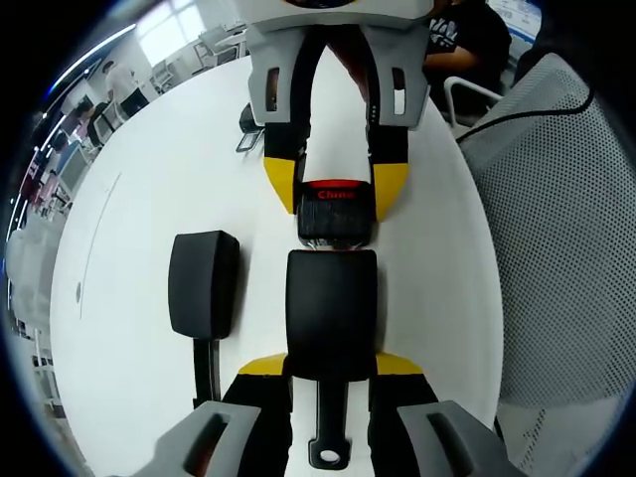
Operator: distance camera point column 293, row 238
Use millimetres. A rough figure will do. Number only.
Robot: 147
Operator: Compared with point column 194, row 305, is point column 340, row 78 closer to the camera? (yes/no)
Robot: no
Operator: Point column 274, row 300 from point column 340, row 78, distance (millimetres)? A rough figure will do. Number only.
Robot: 304
